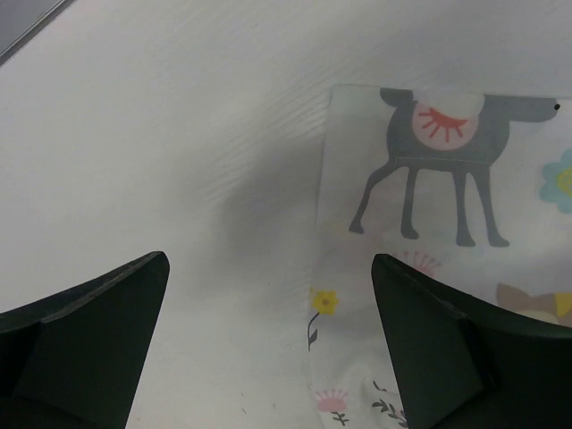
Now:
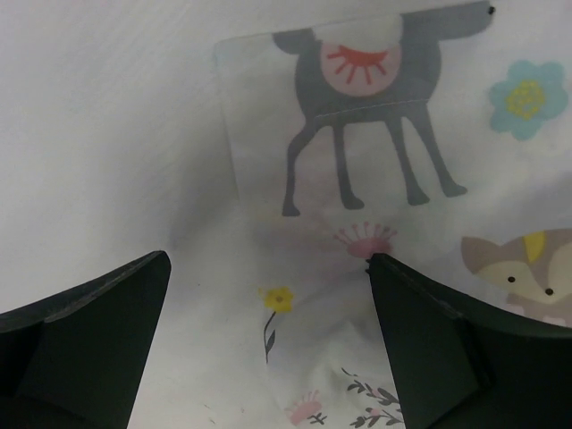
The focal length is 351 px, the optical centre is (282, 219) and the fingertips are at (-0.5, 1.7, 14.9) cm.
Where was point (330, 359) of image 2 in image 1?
[364, 367]
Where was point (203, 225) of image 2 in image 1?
[282, 226]
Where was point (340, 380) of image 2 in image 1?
[367, 393]
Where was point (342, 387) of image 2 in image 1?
[368, 401]
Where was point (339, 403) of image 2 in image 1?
[362, 414]
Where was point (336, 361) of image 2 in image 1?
[370, 372]
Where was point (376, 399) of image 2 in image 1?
[397, 420]
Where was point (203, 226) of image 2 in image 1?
[282, 227]
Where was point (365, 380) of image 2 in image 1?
[391, 399]
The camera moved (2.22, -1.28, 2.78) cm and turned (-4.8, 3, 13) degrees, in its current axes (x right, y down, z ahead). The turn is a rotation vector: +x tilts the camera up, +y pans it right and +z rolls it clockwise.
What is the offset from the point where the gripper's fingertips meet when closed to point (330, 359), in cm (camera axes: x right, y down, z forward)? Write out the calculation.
In image 1: (364, 367)
Lens distortion: small
Corrected for the turn = (364, 367) rotated by (4.8, -3, -13) degrees = (369, 313)
Parallax in y = 313 - 359 = -46 px
Pixels from centre = 313 - 219 = 94 px
Depth = (focal length * move down - pixels from centre * move ahead) / parallax = (351 * (-1.28) - 94 * 2.78) / (-46) = (-449.28 - 261.32) / (-46) = -710.6 / (-46) = 15.4 cm
Right of the camera = (x - centre x) * depth / focal length = (330 - 282) * 15.4 / 351 = 2.1 cm
Down from the camera = (y - centre y) * depth / focal length = (359 - 219) * 15.4 / 351 = 6.1 cm
From the fingertips = (right, down, depth) - fingertips = (2.1, 6.1, 15.4) - (-0.5, 1.7, 14.9) = (2.6, 4.4, 0.5) cm
Between the fingers? no
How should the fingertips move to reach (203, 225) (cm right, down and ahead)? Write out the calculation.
In image 1: (282, 226)
Lens distortion: small
Corrected for the turn = (282, 226) rotated by (4.8, -3, -13) degrees = (262, 199)
Parallax in x = 262 - 203 = 59 px
Pixels from centre = 262 - 282 = -20 px
Depth = (focal length * move right - pixels from centre * move ahead) / parallax = (351 * 2.22 - (-20) * 2.78) / 59 = (779.22 - (-55.6)) / 59 = 834.82 / 59 = 14.1 cm
Right of the camera = (x - centre x) * depth / focal length = (203 - 282) * 14.1 / 351 = -3.2 cm
Down from the camera = (y - centre y) * depth / focal length = (225 - 219) * 14.1 / 351 = 0.2 cm
From the fingertips = (right, down, depth) - fingertips = (-3.2, 0.2, 14.1) - (-0.5, 1.7, 14.9) = (-2.7, -1.5, -0.8) cm
Between the fingers? maybe
